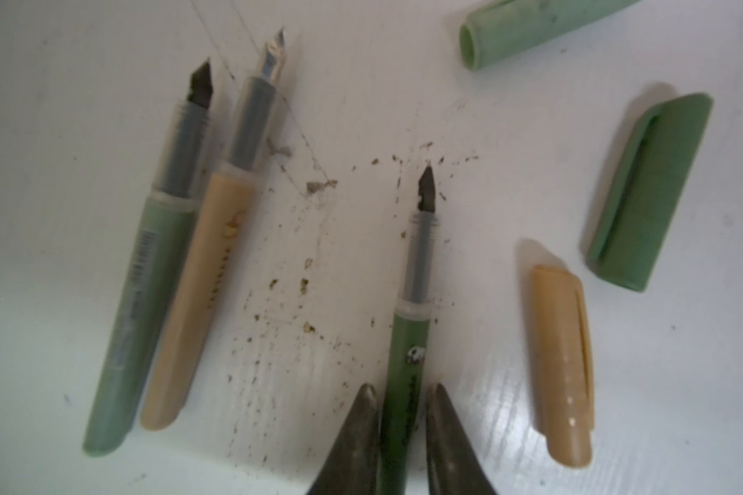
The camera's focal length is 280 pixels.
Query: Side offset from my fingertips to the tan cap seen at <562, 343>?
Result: The lateral shift required before the jaws line up with the tan cap seen at <562, 343> is 4.8 centimetres to the right.
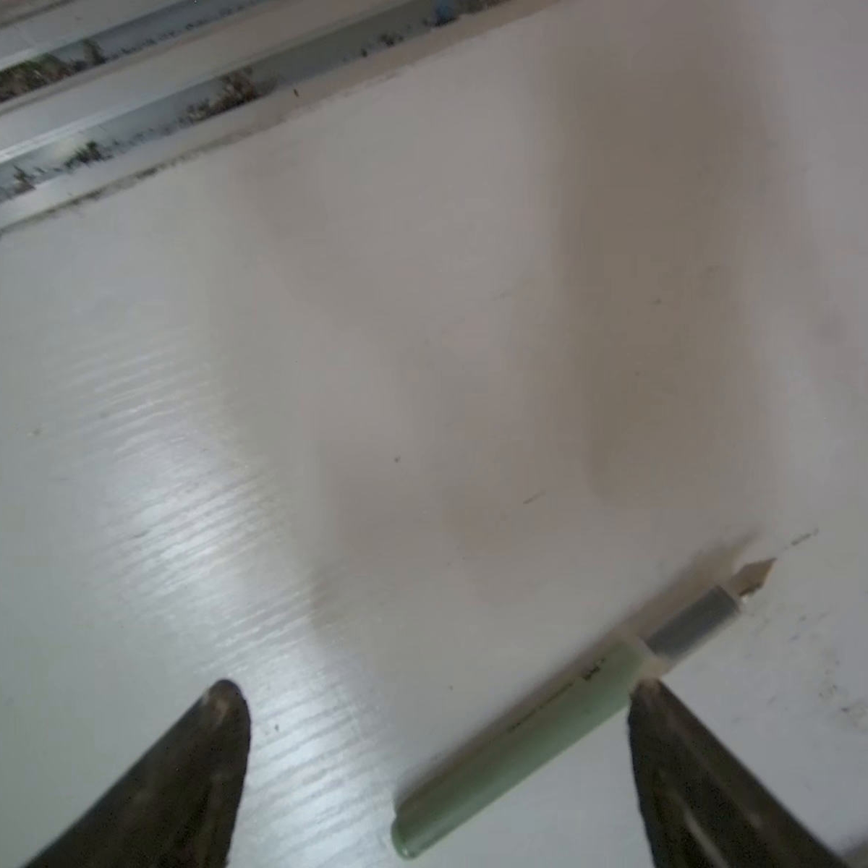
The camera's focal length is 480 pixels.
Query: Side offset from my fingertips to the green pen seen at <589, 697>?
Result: The lateral shift required before the jaws line up with the green pen seen at <589, 697> is 4.1 centimetres to the right.
